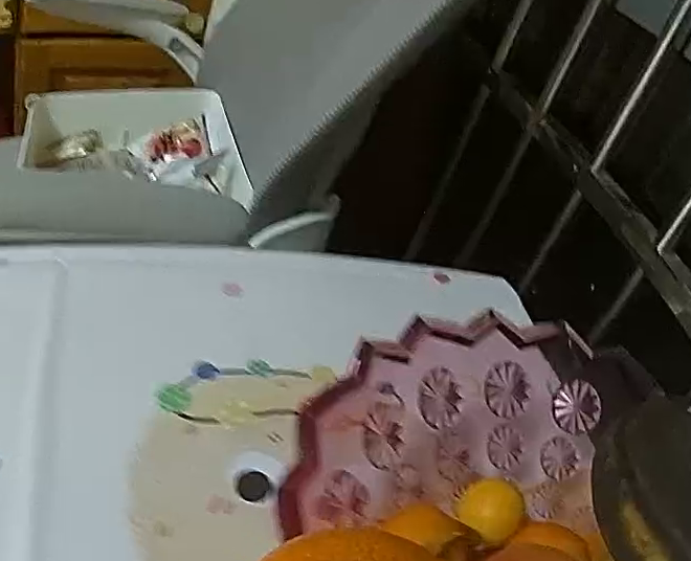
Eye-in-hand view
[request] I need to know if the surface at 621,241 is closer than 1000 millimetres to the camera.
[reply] yes
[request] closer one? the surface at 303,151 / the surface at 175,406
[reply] the surface at 175,406
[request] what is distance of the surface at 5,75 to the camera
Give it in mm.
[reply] roughly 1020 millimetres
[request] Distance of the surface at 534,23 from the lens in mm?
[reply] roughly 682 millimetres
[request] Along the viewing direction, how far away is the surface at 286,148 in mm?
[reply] roughly 530 millimetres
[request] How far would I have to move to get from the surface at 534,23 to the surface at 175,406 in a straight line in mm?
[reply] roughly 600 millimetres
